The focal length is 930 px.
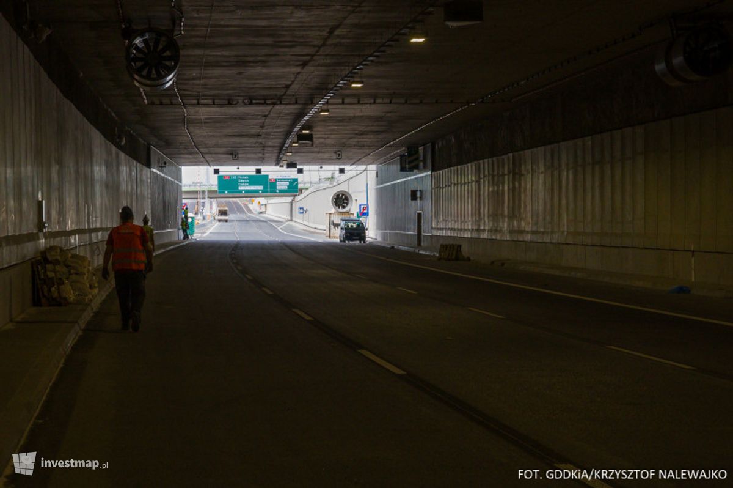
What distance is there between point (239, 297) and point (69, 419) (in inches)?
523

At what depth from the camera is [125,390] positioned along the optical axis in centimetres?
959

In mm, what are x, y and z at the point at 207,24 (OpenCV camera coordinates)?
(-3633, -5013, 21344)

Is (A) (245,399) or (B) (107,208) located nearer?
(A) (245,399)

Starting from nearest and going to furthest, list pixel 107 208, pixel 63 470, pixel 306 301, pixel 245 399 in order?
pixel 63 470
pixel 245 399
pixel 306 301
pixel 107 208

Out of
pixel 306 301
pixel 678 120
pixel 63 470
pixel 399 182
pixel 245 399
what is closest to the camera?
pixel 63 470

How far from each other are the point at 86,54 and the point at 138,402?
1839cm

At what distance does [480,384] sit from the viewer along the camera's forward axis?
973 cm

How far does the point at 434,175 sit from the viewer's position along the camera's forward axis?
55.6 m

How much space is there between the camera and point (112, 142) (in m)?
38.2

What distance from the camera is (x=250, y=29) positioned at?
72.0ft

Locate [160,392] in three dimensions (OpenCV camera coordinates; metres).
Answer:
(-2.08, 1.50, 9.45)

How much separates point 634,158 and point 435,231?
1111 inches

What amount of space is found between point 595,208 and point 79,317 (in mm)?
19546

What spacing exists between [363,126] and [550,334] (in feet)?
104

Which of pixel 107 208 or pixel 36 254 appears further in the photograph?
pixel 107 208

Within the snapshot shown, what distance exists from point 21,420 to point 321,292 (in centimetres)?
1518

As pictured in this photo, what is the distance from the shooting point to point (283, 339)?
13750 mm

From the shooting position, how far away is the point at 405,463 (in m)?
6.54

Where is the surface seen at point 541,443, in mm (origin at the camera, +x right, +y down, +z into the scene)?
(1328, 1513, 7094)

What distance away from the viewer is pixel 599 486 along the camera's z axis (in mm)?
5922

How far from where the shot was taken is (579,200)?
32219mm

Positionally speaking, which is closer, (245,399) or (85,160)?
(245,399)
